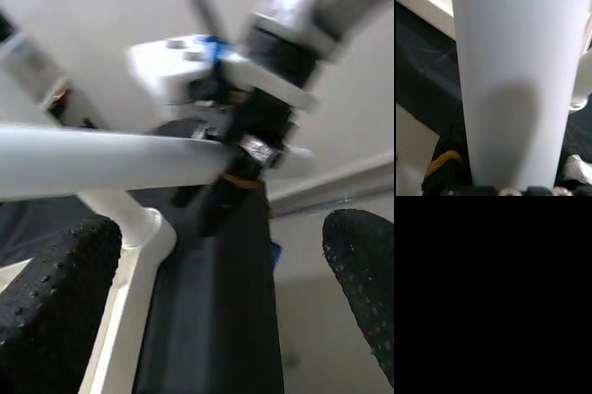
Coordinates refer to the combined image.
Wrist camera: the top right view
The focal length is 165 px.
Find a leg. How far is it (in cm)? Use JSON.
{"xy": [515, 89], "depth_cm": 5.0}
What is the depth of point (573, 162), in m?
0.062
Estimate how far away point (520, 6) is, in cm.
4.1
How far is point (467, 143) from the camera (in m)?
0.065
